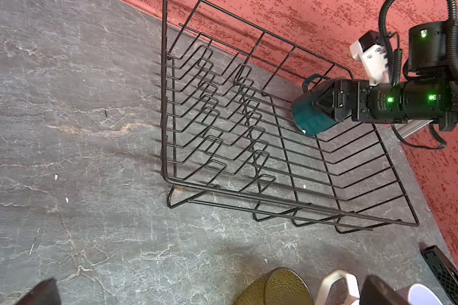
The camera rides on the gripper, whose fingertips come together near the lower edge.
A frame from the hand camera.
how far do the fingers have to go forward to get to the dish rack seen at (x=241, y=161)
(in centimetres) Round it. about 38 cm
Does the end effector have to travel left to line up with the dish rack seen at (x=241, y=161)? no
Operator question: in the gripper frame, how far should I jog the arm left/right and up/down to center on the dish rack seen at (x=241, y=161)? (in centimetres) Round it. 6 cm to the right, 21 cm down
